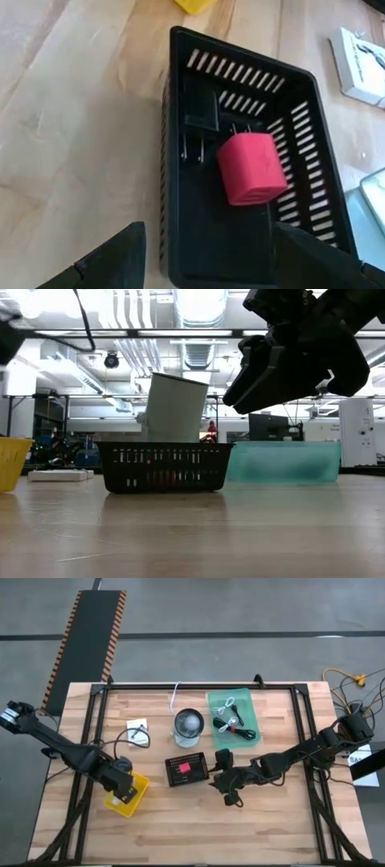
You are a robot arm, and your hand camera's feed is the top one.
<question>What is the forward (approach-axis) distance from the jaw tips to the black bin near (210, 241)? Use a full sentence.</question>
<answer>The black bin near (210, 241) lies ahead of the gripper tips, along the gripper axis, by 91 millimetres.</answer>
